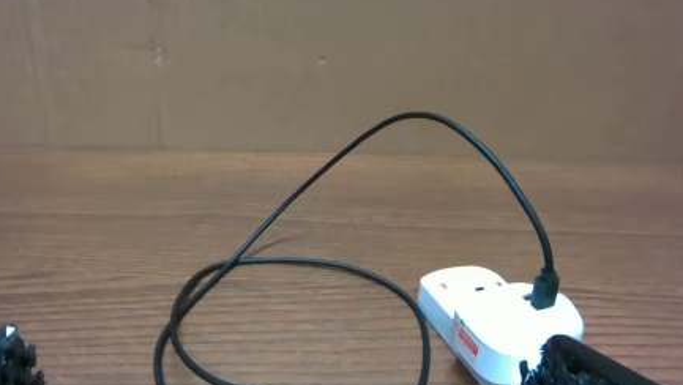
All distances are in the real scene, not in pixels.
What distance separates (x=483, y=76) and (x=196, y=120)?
34.3 cm

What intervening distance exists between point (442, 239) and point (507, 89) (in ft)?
0.77

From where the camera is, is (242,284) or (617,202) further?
(617,202)

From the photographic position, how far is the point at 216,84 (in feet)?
1.93

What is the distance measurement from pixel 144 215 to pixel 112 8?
0.24 m

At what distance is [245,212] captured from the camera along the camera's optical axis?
0.50 metres

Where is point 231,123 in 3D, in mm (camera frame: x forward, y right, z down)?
(613, -136, -84)

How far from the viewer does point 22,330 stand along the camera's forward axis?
33.8cm

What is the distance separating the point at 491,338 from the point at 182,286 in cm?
22.9

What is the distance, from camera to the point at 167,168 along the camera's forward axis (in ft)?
1.88

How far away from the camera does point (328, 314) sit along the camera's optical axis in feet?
1.23

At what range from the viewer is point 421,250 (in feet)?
1.50

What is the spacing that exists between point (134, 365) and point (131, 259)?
119mm

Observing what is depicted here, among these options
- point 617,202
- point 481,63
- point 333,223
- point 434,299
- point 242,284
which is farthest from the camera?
point 481,63

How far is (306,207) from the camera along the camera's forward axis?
512 mm

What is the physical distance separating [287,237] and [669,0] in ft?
1.59

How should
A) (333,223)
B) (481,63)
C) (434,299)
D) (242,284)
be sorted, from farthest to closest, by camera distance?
1. (481,63)
2. (333,223)
3. (242,284)
4. (434,299)

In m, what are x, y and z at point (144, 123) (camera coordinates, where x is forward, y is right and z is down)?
(0.606, -0.243, -0.084)

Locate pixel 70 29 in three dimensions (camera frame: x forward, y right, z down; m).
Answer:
(0.549, -0.310, -0.187)

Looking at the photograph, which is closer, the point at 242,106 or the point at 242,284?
the point at 242,284

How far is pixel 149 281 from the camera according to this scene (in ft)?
1.29

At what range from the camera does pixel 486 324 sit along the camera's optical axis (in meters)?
0.30
